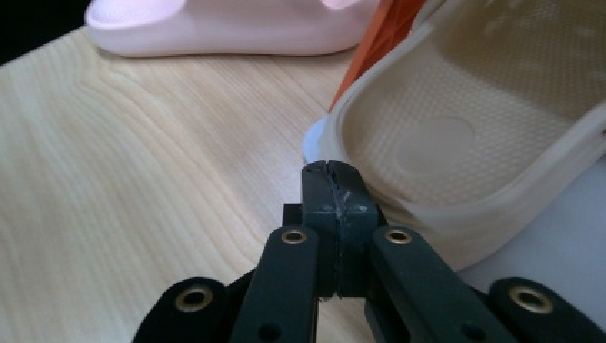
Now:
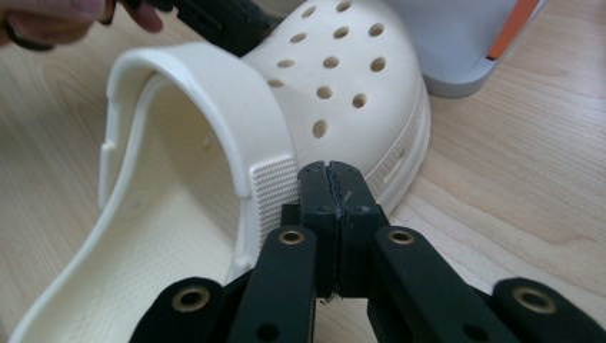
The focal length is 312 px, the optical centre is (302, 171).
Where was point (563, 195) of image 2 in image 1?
out of view
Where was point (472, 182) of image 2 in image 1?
out of view
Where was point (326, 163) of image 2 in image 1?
moved
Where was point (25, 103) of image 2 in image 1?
out of view
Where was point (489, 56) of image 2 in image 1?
out of view
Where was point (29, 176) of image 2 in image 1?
out of view
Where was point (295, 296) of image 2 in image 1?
on the gripper
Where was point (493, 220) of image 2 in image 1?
out of view
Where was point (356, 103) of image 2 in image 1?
out of view
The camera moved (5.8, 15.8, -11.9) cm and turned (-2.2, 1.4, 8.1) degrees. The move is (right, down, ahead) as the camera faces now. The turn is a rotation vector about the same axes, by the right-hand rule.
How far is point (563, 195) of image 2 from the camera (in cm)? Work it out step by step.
Match in image 1: out of view, so can't triangulate
Estimated depth ~ 15.9 cm
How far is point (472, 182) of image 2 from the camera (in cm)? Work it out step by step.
Match in image 1: out of view, so can't triangulate
Estimated depth ~ 17.1 cm
